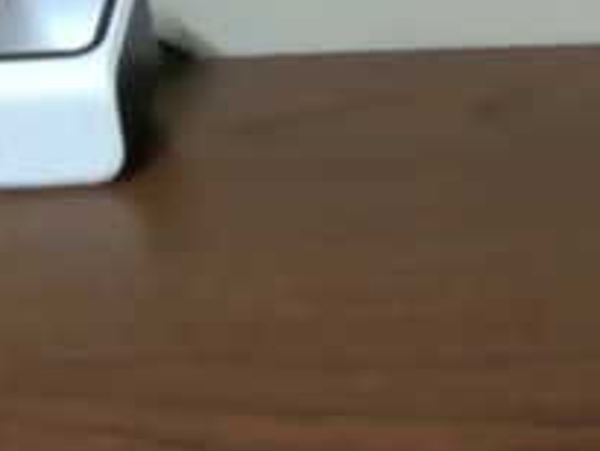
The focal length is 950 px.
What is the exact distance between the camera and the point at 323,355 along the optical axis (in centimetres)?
37.3

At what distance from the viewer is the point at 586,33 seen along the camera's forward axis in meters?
0.58

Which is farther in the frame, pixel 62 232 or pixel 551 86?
pixel 551 86

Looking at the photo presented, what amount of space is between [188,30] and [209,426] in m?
0.34

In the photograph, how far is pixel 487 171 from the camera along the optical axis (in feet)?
1.55

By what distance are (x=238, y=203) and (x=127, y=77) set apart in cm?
9.1

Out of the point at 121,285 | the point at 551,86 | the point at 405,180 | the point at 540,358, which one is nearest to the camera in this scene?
the point at 540,358

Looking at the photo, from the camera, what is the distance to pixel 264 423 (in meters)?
0.35

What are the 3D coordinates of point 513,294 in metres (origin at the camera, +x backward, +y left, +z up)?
(-0.386, -0.089, -0.028)

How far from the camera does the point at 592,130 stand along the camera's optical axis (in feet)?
1.62

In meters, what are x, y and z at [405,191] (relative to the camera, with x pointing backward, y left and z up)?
(-0.466, -0.053, 0.017)

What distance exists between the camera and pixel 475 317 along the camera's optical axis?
0.38 metres

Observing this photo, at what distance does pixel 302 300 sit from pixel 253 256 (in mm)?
43

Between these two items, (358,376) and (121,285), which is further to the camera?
(121,285)

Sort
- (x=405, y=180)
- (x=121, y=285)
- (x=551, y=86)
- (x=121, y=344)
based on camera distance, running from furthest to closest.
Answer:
(x=551, y=86), (x=405, y=180), (x=121, y=285), (x=121, y=344)

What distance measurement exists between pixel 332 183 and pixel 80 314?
137mm

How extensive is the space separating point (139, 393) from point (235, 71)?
292 millimetres

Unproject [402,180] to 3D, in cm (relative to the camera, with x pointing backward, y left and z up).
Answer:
(-47.4, -5.2, 2.3)

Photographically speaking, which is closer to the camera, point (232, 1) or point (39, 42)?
point (39, 42)

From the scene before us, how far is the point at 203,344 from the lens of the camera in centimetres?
38.9

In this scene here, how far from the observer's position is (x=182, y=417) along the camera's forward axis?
35.5 centimetres

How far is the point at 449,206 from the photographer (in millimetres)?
450

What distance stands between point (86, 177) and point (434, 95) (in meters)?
0.20
